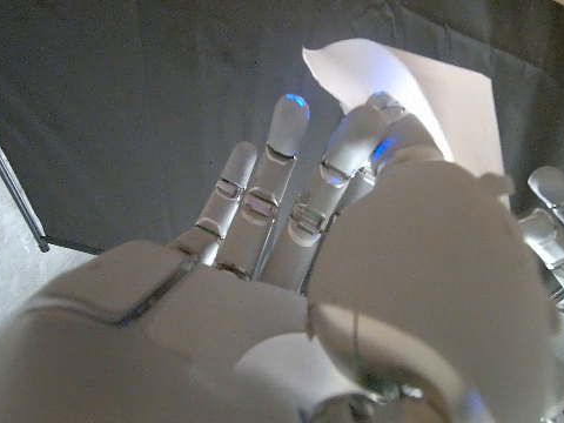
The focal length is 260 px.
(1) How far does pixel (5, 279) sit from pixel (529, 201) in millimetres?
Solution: 1540 mm.
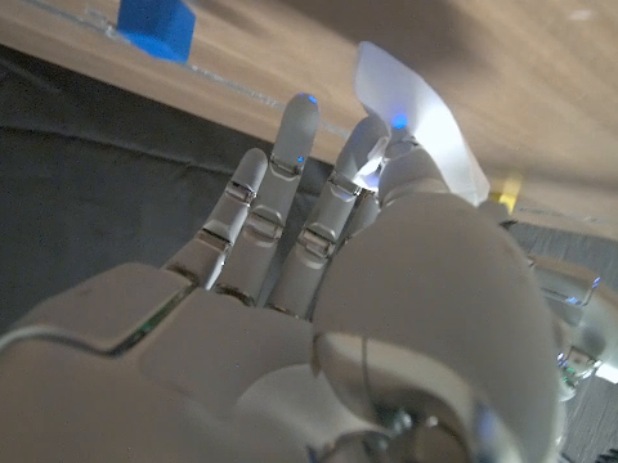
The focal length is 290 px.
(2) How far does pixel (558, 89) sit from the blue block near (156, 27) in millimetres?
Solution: 199 mm.
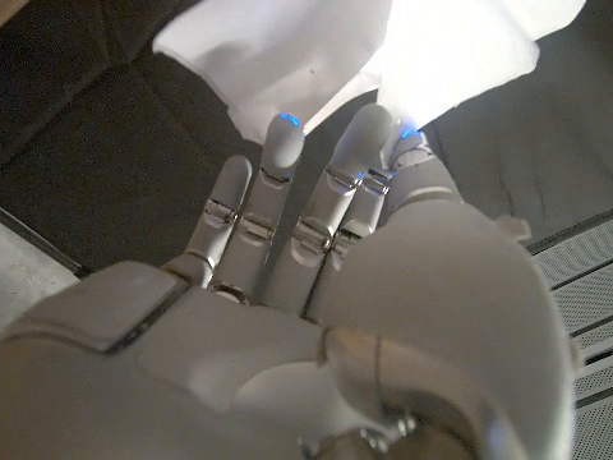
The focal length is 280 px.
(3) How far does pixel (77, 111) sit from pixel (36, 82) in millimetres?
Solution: 58 mm.
